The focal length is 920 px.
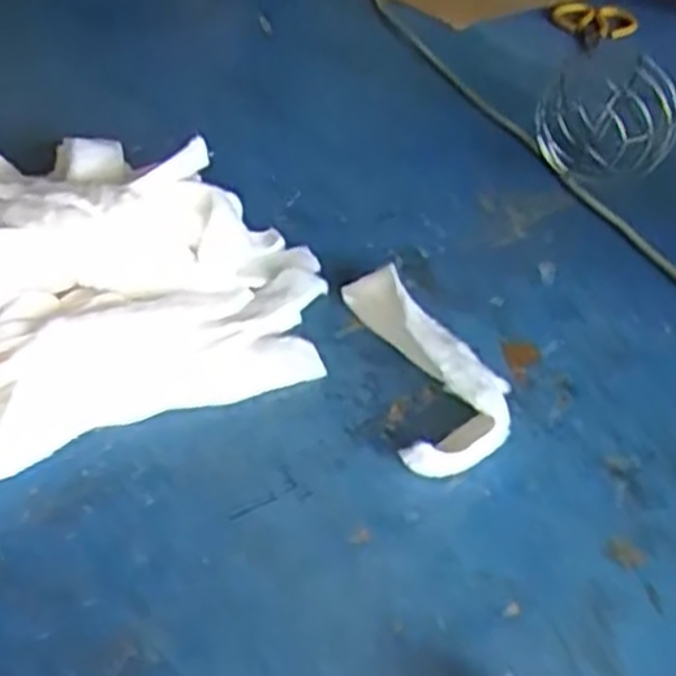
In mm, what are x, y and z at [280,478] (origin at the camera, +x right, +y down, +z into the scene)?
(-33, 82, 535)

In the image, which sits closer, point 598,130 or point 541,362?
point 541,362

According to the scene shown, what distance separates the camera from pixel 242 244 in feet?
2.193

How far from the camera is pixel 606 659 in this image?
459 mm

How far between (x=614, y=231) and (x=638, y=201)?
0.149ft

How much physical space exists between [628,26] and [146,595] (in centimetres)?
106.8

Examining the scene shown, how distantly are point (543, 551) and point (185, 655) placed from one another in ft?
0.651

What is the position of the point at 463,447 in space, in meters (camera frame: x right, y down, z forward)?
(0.073, 0.064, 0.545)

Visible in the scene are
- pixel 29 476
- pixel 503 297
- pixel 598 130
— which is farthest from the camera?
pixel 598 130

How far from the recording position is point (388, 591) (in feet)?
1.579

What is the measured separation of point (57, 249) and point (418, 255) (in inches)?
11.49

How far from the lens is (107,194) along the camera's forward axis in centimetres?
61.8

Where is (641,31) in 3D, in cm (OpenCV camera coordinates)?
(40.7, -41.1, 122.6)

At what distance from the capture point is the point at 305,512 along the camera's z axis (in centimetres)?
51.9

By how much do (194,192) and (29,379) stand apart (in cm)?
20.0

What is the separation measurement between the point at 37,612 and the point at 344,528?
0.167 metres

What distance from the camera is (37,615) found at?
0.445 metres

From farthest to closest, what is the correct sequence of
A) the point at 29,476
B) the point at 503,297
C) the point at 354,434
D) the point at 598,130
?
the point at 598,130 → the point at 503,297 → the point at 354,434 → the point at 29,476

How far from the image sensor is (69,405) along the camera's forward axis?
53.7cm

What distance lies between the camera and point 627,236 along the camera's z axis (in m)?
0.782

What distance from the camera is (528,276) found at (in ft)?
2.420

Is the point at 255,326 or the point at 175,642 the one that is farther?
the point at 255,326

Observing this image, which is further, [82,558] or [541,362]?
[541,362]
